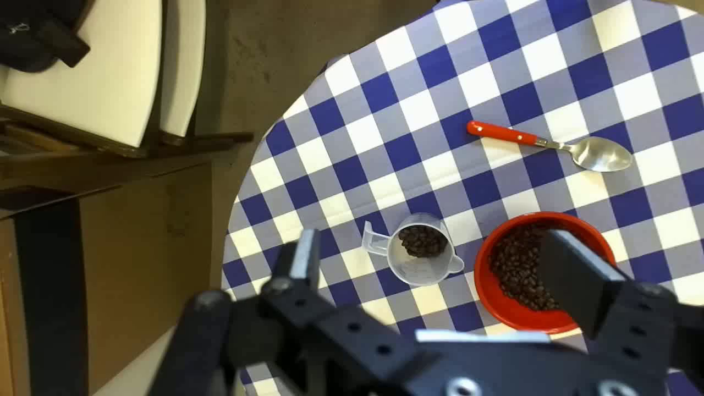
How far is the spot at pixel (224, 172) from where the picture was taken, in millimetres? 1543 mm.
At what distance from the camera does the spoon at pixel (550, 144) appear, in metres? 0.515 m.
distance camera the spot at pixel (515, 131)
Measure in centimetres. 51.8 cm.
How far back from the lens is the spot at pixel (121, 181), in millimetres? 1032 mm.
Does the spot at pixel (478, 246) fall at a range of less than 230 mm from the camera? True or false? False.
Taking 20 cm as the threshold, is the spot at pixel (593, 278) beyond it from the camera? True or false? False.
